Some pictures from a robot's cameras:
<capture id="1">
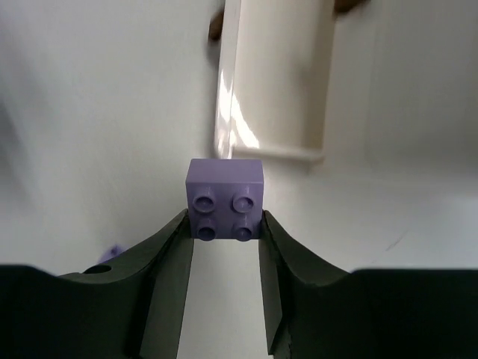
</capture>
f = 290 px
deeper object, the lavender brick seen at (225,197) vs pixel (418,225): pixel (418,225)
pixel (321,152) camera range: 13 inches
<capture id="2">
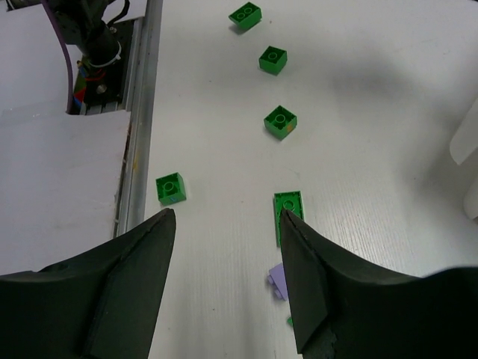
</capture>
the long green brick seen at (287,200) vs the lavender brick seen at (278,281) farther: the long green brick
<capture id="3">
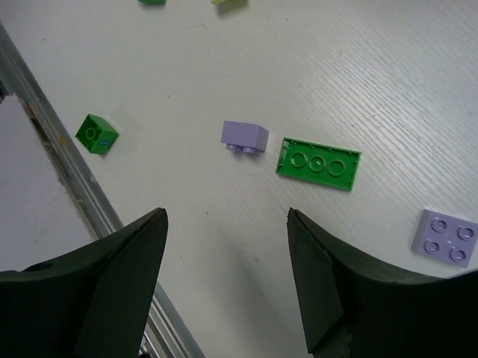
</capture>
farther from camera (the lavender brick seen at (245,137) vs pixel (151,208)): pixel (151,208)
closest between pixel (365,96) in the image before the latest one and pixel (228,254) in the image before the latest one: pixel (228,254) in the image before the latest one
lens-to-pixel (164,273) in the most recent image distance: 12 inches
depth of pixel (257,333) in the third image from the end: 14 inches
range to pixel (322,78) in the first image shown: 14 inches
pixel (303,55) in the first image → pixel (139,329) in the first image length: 14 inches
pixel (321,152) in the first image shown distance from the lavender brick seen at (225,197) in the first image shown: 10 inches
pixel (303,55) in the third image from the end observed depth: 14 inches
